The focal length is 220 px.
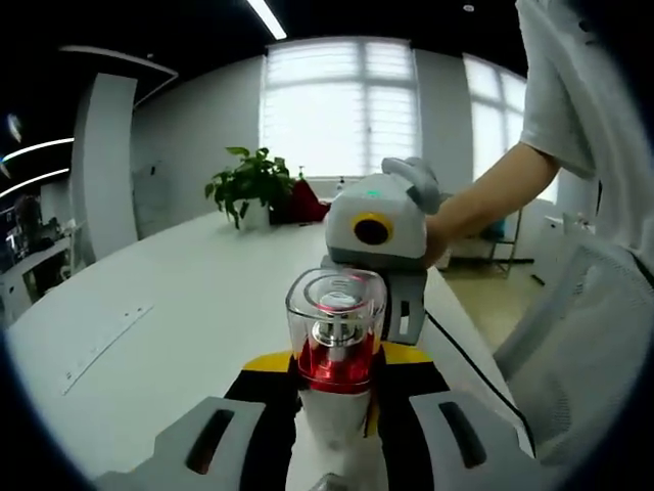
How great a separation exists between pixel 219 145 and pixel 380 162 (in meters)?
1.926

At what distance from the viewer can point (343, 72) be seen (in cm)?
188.3

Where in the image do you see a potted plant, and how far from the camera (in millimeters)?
[249, 184], 728 millimeters

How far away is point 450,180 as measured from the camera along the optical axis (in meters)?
2.149

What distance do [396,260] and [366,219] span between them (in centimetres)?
4.6

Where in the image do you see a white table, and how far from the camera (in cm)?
(173, 307), 31.9 cm

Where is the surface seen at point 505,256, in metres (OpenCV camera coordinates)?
(2.403, 0.145, 2.297)

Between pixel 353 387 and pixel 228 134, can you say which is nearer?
pixel 353 387

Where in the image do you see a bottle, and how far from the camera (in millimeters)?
[335, 353], 77 millimeters

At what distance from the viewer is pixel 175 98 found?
6.365ft

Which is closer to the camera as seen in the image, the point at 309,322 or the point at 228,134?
the point at 309,322

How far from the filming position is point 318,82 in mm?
1944

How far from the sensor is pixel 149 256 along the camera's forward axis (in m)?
0.560

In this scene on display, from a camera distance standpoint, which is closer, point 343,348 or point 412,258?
point 343,348

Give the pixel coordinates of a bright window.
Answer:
(337, 101)

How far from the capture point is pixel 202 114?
80.31 inches

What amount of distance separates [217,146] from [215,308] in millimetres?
2561

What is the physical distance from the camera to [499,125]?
1.817 metres

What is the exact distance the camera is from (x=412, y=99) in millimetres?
1933

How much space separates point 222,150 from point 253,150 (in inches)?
17.14

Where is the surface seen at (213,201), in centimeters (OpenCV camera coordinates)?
(-148.7, -56.0, 238.8)
